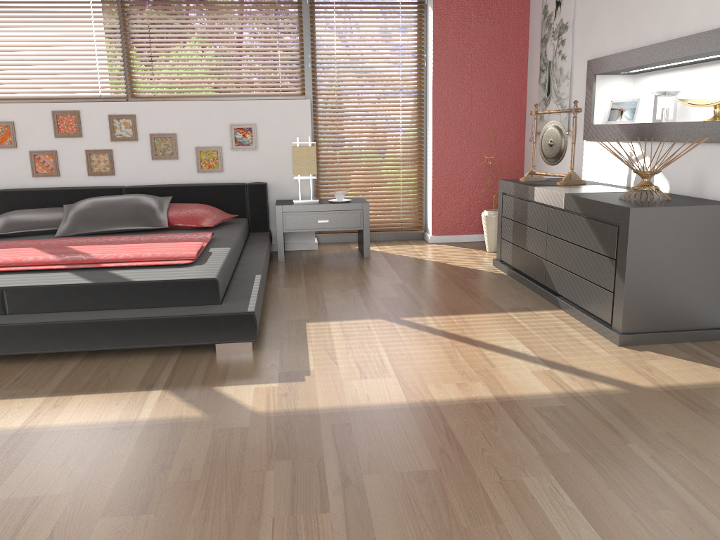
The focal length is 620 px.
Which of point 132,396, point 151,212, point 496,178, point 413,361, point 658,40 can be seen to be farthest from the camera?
point 496,178

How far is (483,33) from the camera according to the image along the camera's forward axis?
16.5ft

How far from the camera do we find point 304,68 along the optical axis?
16.7 ft

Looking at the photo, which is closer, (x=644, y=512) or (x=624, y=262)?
(x=644, y=512)

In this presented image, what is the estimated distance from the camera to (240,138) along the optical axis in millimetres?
4903

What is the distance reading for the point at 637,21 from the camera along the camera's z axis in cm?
351

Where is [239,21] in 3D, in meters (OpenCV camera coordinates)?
(-0.96, -1.99, 4.98)

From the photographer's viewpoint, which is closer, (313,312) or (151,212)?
(313,312)

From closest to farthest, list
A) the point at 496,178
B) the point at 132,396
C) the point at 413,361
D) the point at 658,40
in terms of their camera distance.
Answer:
1. the point at 132,396
2. the point at 413,361
3. the point at 658,40
4. the point at 496,178

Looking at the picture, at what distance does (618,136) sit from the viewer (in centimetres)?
373

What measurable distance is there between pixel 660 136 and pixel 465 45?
2186 mm

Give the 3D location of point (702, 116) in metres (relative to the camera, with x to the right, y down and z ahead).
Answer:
(1.85, -0.83, 3.38)

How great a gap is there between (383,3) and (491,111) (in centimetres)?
125

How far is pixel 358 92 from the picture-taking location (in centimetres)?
520

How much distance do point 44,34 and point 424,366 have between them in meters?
4.25

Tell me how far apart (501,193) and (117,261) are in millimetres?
2490

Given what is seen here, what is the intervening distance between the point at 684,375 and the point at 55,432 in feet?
7.46

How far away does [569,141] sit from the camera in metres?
4.42

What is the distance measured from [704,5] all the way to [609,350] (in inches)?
67.2

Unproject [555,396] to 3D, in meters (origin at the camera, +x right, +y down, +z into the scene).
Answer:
(0.70, 0.45, 2.23)

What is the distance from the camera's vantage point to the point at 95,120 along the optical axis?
476 centimetres

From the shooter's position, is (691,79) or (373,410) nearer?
(373,410)

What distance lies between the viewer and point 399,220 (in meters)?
5.47
